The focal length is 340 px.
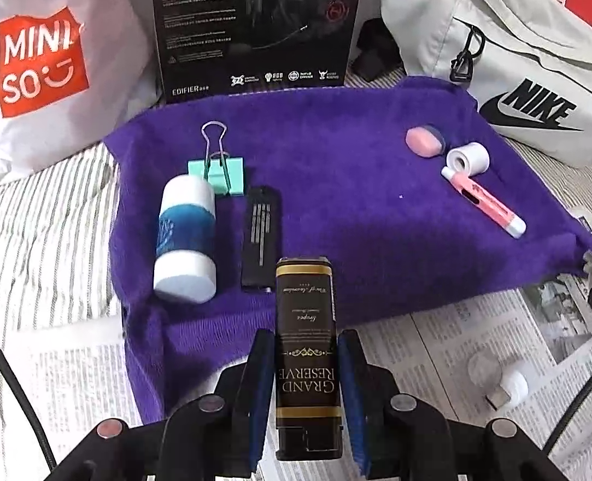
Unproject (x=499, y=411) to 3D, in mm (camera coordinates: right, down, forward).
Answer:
(125, 104, 158)

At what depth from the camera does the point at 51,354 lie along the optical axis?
161mm

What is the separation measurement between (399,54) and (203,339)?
436mm

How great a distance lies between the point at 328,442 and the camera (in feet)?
0.328

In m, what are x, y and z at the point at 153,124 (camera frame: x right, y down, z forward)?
(-0.120, -0.098, 0.252)

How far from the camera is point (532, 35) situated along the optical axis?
26.4cm

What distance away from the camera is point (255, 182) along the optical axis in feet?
0.829

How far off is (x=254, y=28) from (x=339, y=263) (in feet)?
0.820

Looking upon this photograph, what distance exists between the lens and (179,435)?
6.5cm

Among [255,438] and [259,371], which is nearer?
[255,438]

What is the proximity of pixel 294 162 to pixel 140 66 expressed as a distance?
0.624ft

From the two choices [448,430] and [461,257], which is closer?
[448,430]

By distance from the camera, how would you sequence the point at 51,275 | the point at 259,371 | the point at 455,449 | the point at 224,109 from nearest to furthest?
the point at 455,449
the point at 259,371
the point at 51,275
the point at 224,109

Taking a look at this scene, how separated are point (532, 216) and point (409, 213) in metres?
0.124

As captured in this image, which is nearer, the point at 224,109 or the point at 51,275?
the point at 51,275

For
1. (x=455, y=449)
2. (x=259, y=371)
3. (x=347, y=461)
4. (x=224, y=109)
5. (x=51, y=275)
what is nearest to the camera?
(x=455, y=449)

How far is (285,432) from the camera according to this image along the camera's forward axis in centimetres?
10.1

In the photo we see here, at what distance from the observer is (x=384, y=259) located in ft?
0.712

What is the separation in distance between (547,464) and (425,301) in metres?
0.157

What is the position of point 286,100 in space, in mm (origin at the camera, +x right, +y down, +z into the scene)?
(-9, -125, 282)

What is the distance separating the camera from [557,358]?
17.8 centimetres

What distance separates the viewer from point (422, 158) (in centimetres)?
28.7

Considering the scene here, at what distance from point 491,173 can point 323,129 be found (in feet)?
0.556
